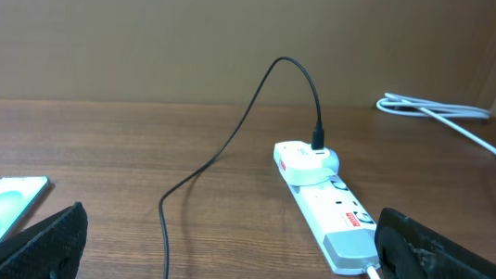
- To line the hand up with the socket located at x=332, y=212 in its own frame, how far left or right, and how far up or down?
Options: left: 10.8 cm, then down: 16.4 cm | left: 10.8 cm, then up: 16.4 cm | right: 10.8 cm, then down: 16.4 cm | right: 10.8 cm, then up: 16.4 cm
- right: 10.8 cm, then down: 16.4 cm
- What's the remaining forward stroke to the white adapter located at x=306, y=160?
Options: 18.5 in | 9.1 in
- 9.1 in
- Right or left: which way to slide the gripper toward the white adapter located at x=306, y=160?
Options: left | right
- right
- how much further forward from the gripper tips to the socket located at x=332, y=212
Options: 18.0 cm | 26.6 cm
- 18.0 cm
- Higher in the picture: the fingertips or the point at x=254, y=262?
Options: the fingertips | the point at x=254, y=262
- the fingertips
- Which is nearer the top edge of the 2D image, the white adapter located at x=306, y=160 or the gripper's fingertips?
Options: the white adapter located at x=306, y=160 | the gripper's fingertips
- the white adapter located at x=306, y=160
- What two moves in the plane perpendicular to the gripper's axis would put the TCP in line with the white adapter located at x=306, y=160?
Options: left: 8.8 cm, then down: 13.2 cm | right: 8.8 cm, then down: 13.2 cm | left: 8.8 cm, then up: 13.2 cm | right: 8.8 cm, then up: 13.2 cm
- right: 8.8 cm, then down: 13.2 cm
